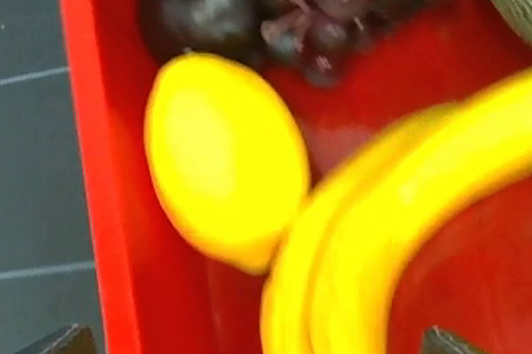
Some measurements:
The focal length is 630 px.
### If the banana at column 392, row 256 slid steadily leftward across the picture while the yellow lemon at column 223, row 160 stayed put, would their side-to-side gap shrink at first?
Yes

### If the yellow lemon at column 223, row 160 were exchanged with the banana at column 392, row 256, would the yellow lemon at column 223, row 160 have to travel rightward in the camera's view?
Yes

